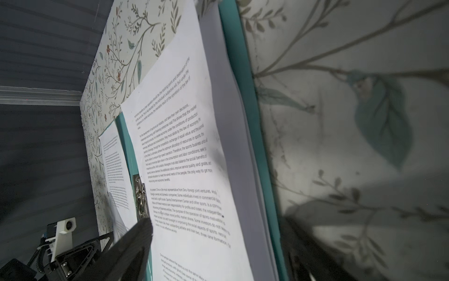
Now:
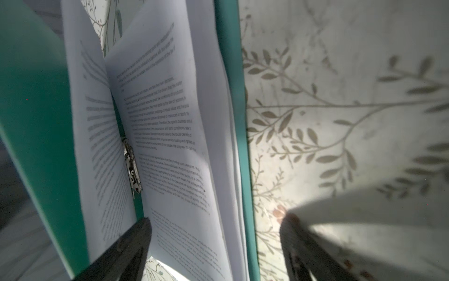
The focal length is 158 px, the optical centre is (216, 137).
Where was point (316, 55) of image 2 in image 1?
[277, 151]
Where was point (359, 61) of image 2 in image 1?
[302, 165]
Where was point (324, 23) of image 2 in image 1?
[282, 133]
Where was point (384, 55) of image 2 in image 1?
[315, 167]
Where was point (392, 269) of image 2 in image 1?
out of view
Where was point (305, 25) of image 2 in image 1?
[271, 130]
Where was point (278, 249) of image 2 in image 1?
out of view
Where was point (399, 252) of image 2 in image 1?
out of view
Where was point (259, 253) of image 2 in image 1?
out of view
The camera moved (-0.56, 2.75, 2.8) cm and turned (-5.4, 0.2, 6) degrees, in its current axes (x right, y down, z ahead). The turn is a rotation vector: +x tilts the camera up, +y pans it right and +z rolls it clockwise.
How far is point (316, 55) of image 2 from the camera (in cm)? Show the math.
In image 1: (277, 151)
Lens distortion: small, but non-square pixels can throw off triangulation
Depth ≈ 6.6 cm
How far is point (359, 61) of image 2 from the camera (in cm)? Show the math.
In image 1: (302, 165)
Lens distortion: small, but non-square pixels can throw off triangulation
Depth ≈ 5.8 cm
